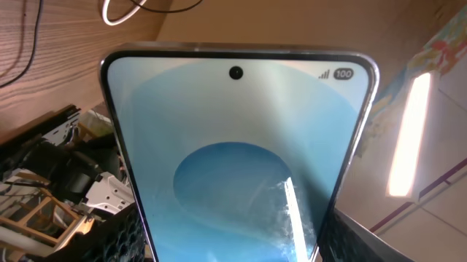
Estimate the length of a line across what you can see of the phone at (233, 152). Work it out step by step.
Physical size ~ 7.5 cm
Edge pixels: (122, 152), (352, 152)
Size in pixels = 352 - 122 = 230 px
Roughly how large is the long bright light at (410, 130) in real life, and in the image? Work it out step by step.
Physical size ~ 110.9 cm
Edge pixels: (398, 196), (422, 74)
Size in pixels = sqrt((422 - 398)**2 + (196 - 74)**2) = 124 px
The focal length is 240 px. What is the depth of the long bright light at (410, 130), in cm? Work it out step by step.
Distance = focal length * physical size / size in pixels = 240 * 110.9 / 124 = 214.6 cm
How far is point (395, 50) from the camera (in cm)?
79.8
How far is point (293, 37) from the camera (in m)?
0.81
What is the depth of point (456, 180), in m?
2.16
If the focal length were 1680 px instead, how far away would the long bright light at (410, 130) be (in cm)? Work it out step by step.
Distance = focal length * physical size / size in pixels = 1680 * 110.9 / 124 = 1502.5 cm
